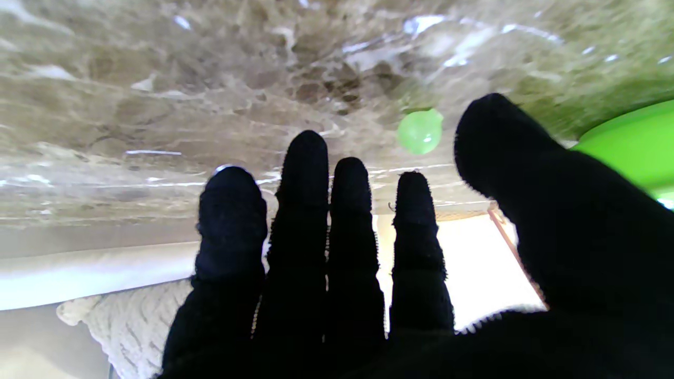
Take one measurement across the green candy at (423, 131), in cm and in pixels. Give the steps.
Actual size ≈ 2.1 cm
Edges: (397, 131), (441, 131)
Size in pixels = 441 - 397 = 44 px
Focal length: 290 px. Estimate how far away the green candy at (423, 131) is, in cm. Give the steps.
Depth = focal length · actual size / size in pixels = 290 · 2.1 / 44 = 13.8 cm
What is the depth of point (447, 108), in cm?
13.5
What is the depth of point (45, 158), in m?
0.152
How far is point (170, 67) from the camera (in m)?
0.096
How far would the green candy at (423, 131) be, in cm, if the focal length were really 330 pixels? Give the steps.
Depth = focal length · actual size / size in pixels = 330 · 2.1 / 44 = 15.8 cm
